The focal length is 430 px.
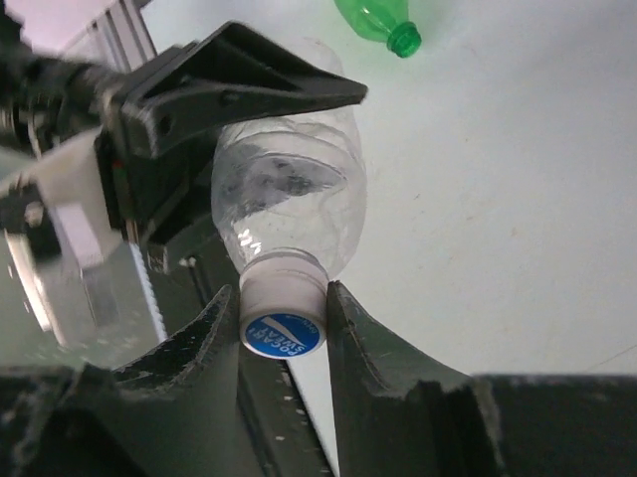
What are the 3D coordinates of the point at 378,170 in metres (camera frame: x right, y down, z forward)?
(0.059, -0.069, 0.437)

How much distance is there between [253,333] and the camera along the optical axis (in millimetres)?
133

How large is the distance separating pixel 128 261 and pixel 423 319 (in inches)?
14.12

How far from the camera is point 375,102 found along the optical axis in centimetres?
45.4

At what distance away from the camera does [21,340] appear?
56.4 centimetres

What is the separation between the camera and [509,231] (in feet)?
1.263

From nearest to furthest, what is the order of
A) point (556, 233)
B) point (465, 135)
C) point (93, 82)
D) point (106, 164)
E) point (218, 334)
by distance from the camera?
point (218, 334) < point (106, 164) < point (93, 82) < point (556, 233) < point (465, 135)

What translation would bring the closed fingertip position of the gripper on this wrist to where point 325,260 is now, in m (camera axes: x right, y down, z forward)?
(0.015, -0.010, 0.017)

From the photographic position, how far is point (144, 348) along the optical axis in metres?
0.485

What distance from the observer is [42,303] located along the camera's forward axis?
0.135 meters

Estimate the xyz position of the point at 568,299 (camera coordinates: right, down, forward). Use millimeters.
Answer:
(201, 49, 359)

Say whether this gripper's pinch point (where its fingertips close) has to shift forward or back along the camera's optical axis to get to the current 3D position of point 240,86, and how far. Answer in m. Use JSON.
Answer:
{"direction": "forward", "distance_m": 0.034}

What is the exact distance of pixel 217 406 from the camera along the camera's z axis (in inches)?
3.77

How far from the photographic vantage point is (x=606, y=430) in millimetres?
33

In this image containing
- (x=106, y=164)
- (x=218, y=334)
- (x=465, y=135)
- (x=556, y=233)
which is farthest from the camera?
(x=465, y=135)

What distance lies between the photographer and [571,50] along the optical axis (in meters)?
0.398

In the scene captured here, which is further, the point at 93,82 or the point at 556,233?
the point at 556,233

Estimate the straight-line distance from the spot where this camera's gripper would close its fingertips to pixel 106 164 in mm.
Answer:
92

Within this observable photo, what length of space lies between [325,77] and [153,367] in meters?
0.188

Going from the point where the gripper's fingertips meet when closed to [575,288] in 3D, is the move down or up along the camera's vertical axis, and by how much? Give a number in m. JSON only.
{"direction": "down", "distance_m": 0.022}

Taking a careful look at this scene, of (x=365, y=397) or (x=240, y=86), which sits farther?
(x=240, y=86)

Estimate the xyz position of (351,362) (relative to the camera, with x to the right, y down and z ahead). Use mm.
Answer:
(7, 26, 89)

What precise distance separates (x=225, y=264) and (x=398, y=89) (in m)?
0.262

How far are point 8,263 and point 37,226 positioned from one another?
606 millimetres

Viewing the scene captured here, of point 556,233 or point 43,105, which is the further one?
point 556,233

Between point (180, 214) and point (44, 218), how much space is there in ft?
0.258

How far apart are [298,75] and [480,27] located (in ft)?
0.975
